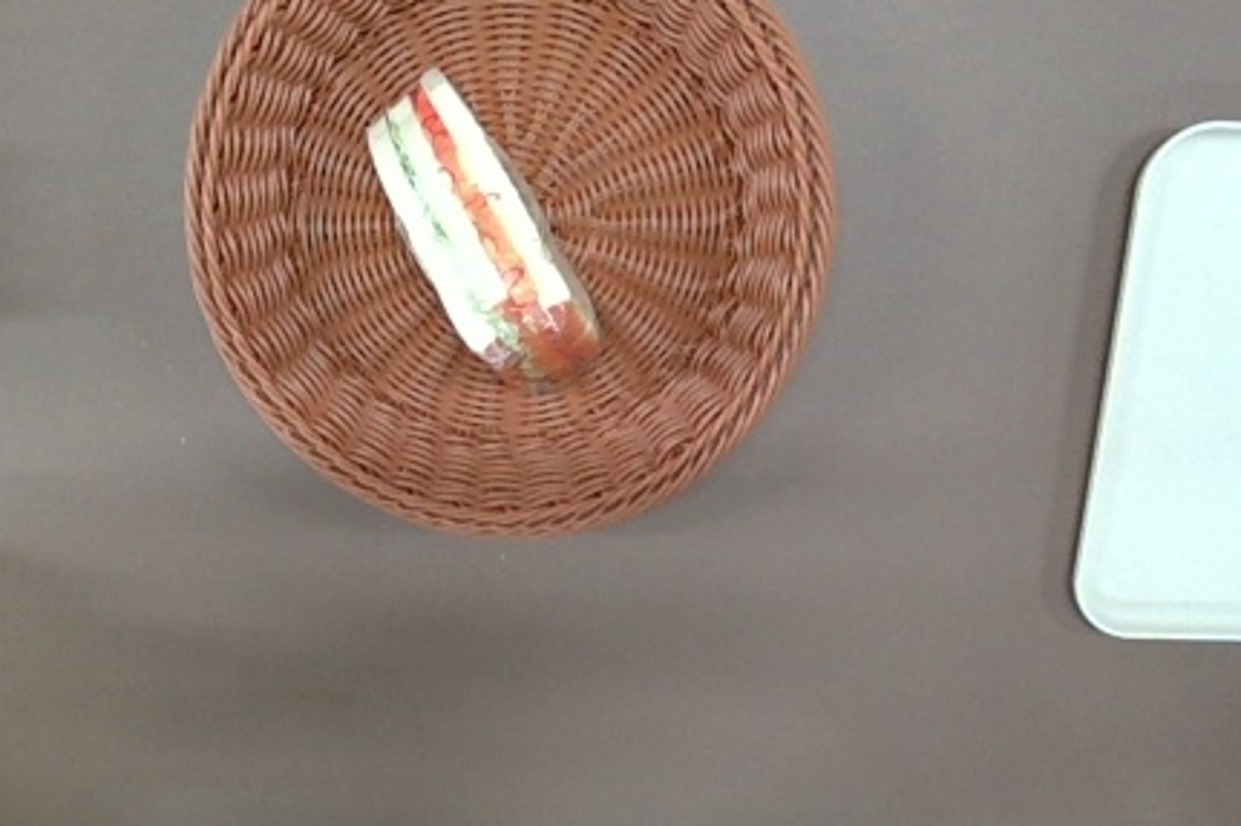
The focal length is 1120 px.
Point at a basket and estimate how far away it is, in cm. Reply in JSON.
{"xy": [689, 364], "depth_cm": 55.7}
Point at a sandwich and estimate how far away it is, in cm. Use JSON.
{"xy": [479, 225], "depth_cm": 46.3}
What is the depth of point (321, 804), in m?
0.645
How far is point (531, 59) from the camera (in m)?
0.521
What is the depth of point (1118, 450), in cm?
58.2
